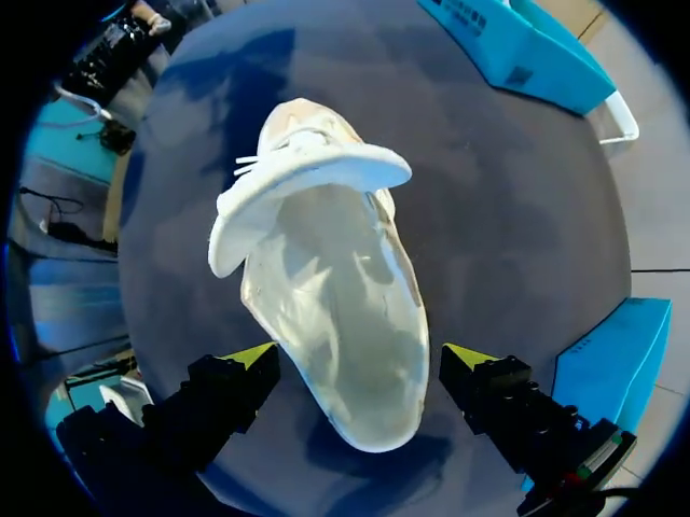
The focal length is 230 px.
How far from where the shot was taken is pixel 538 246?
21.5cm

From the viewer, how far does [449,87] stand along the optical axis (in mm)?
222

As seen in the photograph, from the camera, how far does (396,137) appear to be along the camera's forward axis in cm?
21.8

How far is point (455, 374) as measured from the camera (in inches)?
3.56

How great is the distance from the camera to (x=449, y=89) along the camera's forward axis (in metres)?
0.221

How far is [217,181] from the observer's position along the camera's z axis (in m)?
0.217

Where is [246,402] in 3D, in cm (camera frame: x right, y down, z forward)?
(-4.3, 5.2, 6.7)

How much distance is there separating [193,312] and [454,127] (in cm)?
38.2

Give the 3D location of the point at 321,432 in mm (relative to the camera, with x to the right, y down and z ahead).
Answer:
(-45, 195, 209)

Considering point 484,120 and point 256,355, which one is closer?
point 256,355

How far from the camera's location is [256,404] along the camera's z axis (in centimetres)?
7.5

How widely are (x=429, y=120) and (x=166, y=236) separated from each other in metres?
0.361

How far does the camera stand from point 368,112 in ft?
0.720

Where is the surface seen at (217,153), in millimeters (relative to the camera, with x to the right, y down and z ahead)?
(-180, -140, 218)

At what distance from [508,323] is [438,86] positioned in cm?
31.3

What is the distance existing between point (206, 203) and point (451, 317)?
30.1 cm

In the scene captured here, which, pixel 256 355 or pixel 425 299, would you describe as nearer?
pixel 256 355

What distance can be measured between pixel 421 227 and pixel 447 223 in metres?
0.030

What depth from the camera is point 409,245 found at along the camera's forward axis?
8.46 inches

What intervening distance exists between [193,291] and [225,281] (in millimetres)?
53

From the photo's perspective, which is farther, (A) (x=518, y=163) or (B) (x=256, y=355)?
(A) (x=518, y=163)
